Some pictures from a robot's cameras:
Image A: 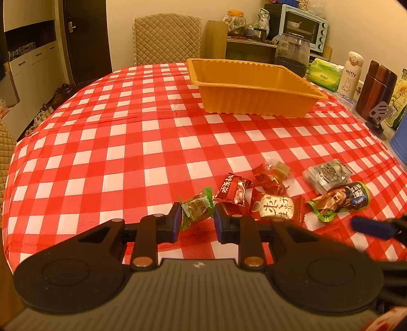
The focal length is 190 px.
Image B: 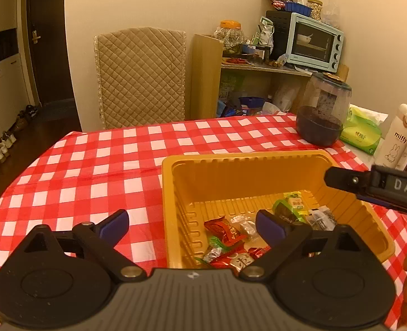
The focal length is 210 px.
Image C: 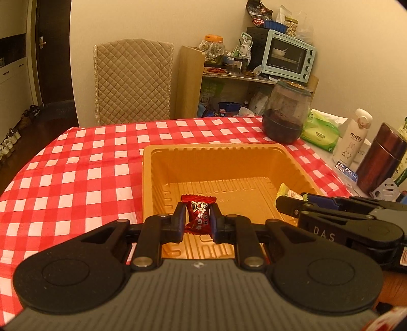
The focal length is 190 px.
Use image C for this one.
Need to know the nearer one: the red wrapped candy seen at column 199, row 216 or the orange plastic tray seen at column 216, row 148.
red wrapped candy
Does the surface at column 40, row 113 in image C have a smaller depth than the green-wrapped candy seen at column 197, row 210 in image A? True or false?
False
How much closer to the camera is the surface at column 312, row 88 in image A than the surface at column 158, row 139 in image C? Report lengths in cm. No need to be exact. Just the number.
11
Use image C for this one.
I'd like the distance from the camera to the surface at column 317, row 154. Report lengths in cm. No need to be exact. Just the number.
50
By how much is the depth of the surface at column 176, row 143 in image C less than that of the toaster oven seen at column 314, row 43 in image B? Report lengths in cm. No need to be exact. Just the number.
51
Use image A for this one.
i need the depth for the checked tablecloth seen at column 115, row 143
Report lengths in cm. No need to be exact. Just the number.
27
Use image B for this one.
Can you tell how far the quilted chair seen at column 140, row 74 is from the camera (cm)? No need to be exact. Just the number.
87
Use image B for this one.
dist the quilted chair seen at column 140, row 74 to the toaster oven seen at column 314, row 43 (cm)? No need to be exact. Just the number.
100
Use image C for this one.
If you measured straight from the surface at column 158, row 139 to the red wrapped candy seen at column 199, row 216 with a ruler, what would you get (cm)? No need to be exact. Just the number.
32
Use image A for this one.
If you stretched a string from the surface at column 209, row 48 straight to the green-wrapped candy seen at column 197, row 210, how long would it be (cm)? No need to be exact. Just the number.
134
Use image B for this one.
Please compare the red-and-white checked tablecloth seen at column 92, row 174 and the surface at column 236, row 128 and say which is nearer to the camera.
red-and-white checked tablecloth seen at column 92, row 174
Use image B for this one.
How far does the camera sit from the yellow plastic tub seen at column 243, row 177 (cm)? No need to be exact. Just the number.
30
